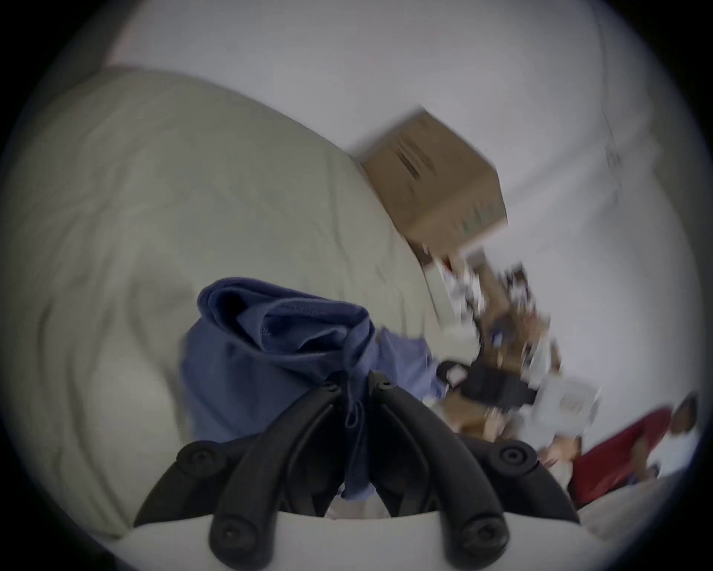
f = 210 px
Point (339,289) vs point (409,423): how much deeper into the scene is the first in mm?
322

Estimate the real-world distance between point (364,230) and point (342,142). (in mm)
709

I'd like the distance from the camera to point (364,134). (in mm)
929

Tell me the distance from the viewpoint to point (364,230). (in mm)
590

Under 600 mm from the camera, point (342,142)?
No

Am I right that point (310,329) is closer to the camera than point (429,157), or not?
Yes

